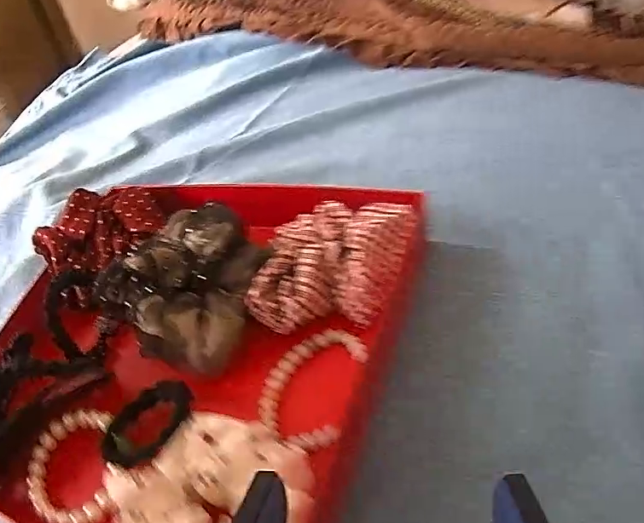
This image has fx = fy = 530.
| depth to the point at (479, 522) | 181 mm |
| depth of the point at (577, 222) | 288 mm |
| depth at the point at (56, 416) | 258 mm |
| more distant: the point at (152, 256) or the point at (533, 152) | the point at (533, 152) |
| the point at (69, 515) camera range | 210 mm |
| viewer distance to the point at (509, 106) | 404 mm |
